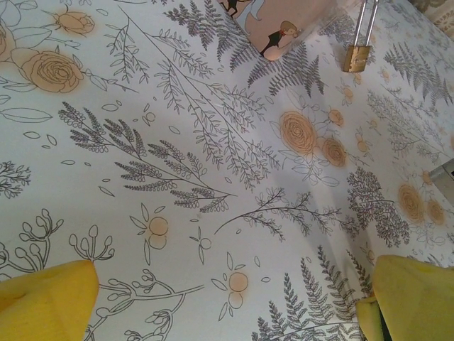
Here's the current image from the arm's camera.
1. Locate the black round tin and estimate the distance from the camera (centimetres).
This image doesn't seem to have a black round tin in it.
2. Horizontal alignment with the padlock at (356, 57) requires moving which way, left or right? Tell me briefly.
My answer: right.
